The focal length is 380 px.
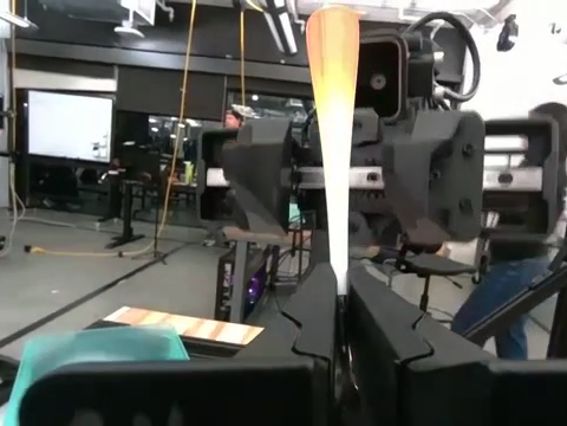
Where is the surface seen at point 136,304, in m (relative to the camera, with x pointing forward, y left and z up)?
(2.632, 0.990, -0.620)

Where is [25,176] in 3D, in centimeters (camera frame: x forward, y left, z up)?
(477.5, 311.3, 43.4)

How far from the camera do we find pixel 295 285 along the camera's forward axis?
2.68 m

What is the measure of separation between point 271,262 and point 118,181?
1.91 metres

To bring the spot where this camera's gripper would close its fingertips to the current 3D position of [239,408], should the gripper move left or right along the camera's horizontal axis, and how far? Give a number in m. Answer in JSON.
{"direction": "left", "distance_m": 0.021}

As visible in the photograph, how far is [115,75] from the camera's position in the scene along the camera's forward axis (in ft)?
15.15

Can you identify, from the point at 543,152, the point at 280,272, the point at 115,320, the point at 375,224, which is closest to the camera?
the point at 543,152

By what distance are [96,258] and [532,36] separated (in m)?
4.93

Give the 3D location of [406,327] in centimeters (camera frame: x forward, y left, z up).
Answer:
(6.8, -2.2, -2.1)

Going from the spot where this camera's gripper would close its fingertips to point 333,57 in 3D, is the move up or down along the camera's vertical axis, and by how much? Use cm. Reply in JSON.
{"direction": "up", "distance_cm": 6.7}

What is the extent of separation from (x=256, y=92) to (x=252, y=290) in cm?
300.2

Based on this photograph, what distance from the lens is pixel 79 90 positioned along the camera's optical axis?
15.283ft

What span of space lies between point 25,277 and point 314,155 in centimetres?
343.9

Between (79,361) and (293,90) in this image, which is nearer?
(79,361)

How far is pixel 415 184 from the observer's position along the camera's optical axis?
5.53 inches

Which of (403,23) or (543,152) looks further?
(403,23)

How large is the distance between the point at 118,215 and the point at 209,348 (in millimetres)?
4555

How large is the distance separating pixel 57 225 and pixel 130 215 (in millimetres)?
982

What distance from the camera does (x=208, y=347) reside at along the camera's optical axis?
0.64m

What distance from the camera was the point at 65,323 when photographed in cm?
231.8

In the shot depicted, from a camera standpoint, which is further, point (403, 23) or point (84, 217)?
point (84, 217)

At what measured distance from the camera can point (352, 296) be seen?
0.09m

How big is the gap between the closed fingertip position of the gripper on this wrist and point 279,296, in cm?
254.9

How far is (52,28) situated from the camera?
14.929 ft

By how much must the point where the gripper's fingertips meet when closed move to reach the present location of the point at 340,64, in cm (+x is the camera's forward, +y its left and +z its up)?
(0.6, -0.1, 6.5)

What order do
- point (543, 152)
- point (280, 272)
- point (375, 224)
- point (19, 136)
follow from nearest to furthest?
1. point (543, 152)
2. point (375, 224)
3. point (280, 272)
4. point (19, 136)

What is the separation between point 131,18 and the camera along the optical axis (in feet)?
14.00
